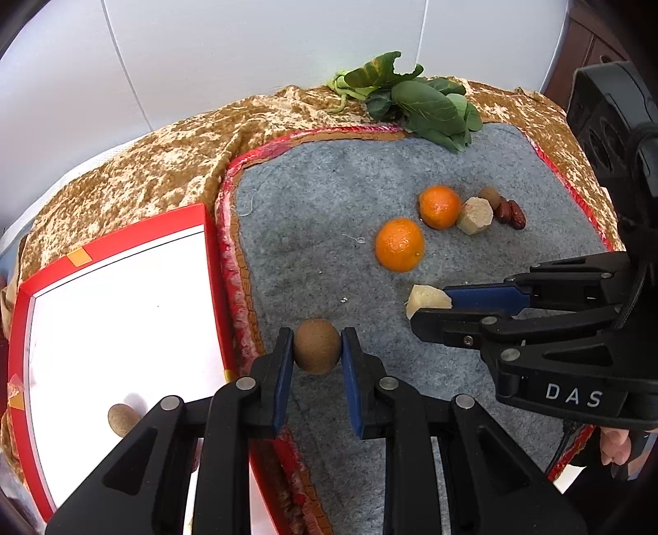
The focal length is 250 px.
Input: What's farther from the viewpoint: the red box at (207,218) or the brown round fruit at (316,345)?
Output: the red box
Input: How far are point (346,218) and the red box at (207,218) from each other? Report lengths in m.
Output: 0.099 meters
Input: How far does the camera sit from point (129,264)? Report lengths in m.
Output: 0.167 meters
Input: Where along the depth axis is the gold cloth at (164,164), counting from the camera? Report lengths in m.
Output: 0.212 meters
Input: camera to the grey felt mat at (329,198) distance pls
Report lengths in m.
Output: 0.186 meters
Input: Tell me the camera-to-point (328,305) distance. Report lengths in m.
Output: 0.160 meters
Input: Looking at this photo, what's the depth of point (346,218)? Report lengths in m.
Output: 0.181 meters
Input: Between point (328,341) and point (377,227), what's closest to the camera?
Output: point (328,341)
